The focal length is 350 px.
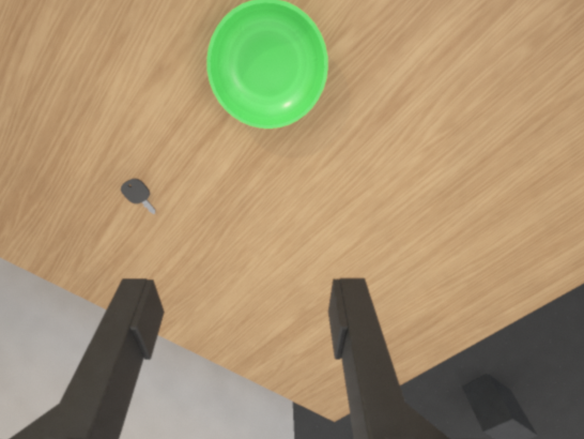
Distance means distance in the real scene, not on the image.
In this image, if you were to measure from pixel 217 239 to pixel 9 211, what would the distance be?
0.238 m

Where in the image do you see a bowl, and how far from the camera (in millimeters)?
[266, 63], 314 millimeters

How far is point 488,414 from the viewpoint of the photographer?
202.6 cm

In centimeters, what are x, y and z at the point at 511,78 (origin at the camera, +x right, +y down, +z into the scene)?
(20.2, -13.0, 33.6)

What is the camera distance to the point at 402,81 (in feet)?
1.091

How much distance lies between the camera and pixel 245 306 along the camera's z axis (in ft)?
1.591

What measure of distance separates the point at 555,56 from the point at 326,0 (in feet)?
0.697

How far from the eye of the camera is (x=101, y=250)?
1.383ft

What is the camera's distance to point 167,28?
0.297 m

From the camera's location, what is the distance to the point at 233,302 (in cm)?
48.0

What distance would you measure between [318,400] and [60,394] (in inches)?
15.78

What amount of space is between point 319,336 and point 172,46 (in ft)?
1.373

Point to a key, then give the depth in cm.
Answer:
(137, 193), 37.8 cm

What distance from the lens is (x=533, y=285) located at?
1.588 ft

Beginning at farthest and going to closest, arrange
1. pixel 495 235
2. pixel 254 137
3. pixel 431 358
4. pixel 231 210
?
pixel 431 358, pixel 495 235, pixel 231 210, pixel 254 137

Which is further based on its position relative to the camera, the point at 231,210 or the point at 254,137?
the point at 231,210

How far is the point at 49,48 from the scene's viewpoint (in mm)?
300

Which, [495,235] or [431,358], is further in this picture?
[431,358]

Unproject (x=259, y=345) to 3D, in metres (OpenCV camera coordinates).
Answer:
(-0.050, 0.190, 0.531)
